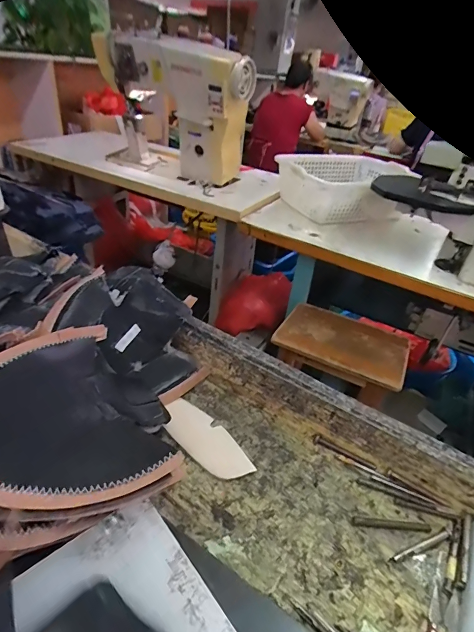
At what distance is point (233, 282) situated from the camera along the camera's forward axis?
5.351 ft

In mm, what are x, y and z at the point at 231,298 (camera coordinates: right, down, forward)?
(-22, -72, 1476)

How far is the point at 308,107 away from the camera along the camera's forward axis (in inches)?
97.06

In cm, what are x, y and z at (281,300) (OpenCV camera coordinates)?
(18.0, -6.1, 147.1)

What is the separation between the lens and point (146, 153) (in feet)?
4.79

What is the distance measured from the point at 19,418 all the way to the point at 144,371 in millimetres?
186

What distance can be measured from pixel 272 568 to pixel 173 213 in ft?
7.49

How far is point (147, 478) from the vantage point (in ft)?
1.18

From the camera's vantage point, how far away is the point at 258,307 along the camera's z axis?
1.46 m

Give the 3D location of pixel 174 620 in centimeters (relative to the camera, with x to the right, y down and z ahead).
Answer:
(-5.0, 24.0, 28.5)

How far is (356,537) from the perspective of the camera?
403 mm

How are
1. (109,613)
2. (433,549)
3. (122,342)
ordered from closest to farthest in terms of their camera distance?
1. (109,613)
2. (433,549)
3. (122,342)

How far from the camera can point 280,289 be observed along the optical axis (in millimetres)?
1486

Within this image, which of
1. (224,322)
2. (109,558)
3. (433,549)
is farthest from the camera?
(224,322)

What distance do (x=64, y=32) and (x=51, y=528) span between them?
6.617ft

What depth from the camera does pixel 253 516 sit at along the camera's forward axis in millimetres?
412

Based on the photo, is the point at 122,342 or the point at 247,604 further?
the point at 122,342

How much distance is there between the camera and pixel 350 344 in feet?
3.44

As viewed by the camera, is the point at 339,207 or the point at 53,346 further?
the point at 339,207

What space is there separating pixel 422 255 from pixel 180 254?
1108mm

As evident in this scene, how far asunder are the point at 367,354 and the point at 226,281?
741mm

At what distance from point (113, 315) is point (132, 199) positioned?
1615mm

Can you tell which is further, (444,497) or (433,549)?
(444,497)
